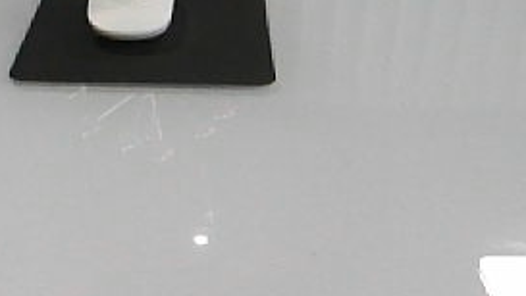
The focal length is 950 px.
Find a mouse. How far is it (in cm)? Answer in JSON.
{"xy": [137, 4], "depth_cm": 62.8}
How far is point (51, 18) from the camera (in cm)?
66.5
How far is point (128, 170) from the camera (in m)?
0.49
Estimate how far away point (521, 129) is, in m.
0.53
